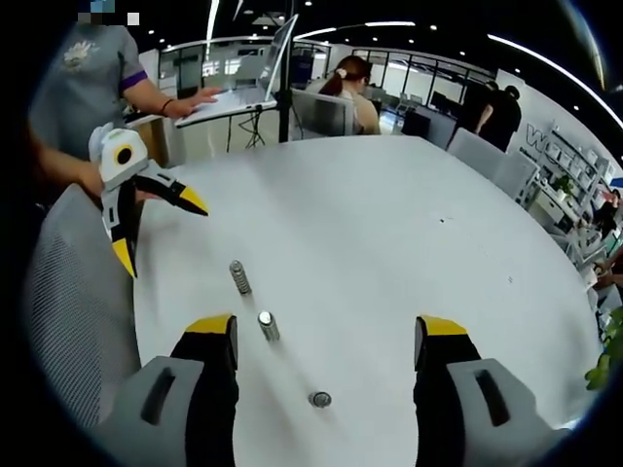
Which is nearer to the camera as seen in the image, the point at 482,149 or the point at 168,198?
the point at 168,198

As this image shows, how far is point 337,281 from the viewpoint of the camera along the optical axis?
0.28m

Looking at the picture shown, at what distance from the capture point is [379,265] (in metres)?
0.30

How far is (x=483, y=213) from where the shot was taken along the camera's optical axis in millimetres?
478

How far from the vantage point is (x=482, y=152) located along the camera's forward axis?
0.75 meters

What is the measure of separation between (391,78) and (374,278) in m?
5.93

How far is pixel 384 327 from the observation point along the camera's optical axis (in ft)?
0.75

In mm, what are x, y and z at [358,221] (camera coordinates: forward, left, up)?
(376, -72, 16)

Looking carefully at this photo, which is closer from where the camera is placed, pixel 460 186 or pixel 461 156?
pixel 460 186

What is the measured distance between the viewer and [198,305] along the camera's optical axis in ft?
0.72

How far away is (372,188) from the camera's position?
0.47m

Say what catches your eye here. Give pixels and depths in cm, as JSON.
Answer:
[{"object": "laptop", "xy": [244, 96], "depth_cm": 50.7}]

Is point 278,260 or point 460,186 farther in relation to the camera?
point 460,186

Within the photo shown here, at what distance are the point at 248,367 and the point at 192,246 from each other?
20.9 centimetres

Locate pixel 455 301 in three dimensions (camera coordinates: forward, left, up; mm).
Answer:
(260, -213, -112)

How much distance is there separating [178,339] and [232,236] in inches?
7.17

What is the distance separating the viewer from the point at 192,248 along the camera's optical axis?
0.932ft

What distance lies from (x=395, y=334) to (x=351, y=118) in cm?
109.9
